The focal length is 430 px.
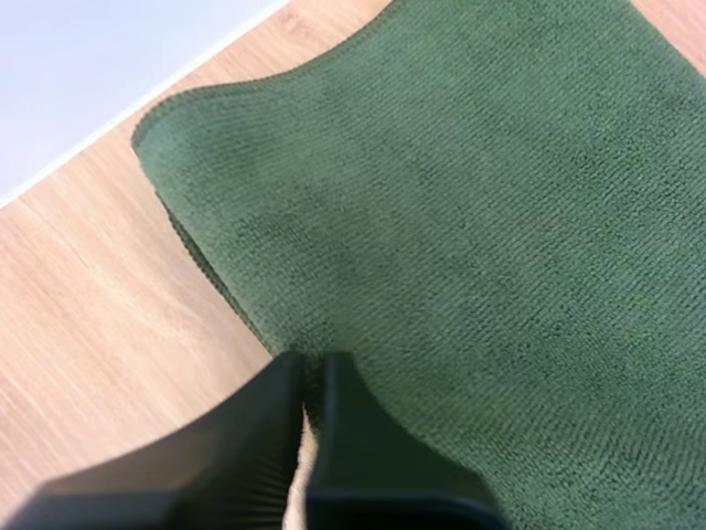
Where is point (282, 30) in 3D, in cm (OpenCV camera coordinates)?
(-3.3, -9.8, 17.9)

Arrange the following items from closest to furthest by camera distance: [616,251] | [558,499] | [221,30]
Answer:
[558,499], [616,251], [221,30]

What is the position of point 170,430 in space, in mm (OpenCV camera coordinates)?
(-67, 58, 149)

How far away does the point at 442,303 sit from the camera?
5.74 inches

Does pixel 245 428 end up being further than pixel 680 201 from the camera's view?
No

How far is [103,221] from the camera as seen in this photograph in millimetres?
161

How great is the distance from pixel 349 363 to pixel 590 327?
0.088 m

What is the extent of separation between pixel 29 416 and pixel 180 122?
0.115 meters

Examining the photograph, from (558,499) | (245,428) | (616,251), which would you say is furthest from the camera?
(616,251)

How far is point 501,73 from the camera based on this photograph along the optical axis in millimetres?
165

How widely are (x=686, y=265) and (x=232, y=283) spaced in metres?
0.157

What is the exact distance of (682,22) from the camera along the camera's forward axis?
0.616 feet

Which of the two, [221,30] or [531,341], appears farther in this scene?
[221,30]

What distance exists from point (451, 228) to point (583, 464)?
3.36 inches

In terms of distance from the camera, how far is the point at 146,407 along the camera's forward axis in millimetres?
150

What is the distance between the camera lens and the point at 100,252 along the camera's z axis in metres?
0.159

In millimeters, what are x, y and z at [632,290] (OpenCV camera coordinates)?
(95, 10, 149)

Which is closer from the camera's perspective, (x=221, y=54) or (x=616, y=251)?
(x=616, y=251)

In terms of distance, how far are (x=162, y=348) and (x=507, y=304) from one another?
12.3cm

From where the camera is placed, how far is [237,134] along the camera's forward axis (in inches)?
5.62

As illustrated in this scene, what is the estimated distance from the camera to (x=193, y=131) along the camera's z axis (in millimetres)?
137

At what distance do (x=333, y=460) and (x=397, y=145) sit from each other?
0.123m

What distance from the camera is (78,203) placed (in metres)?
0.162
